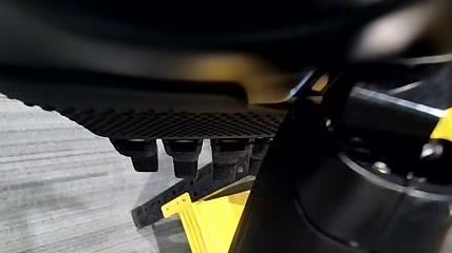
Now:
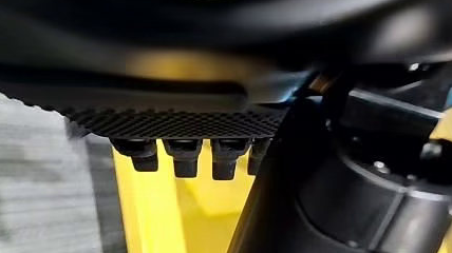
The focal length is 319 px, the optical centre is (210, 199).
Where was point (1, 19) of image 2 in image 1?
on the gripper
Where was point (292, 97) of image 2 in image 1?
on the gripper
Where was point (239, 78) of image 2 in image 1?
on the gripper
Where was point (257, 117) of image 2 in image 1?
on the gripper
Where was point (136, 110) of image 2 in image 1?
on the gripper
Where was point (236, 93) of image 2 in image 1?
on the gripper
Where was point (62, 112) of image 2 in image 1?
on the gripper
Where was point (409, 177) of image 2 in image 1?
on the gripper
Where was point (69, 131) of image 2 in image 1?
[136, 221]
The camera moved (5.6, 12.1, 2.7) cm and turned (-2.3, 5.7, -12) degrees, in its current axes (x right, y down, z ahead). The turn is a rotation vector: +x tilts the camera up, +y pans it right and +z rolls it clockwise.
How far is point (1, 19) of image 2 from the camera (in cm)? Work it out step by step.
Match in image 1: it moves with the camera, so can't triangulate
Estimated depth ≈ 4.9 cm
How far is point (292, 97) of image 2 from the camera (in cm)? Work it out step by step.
Match in image 1: it moves with the camera, so can't triangulate
Estimated depth ≈ 6.4 cm
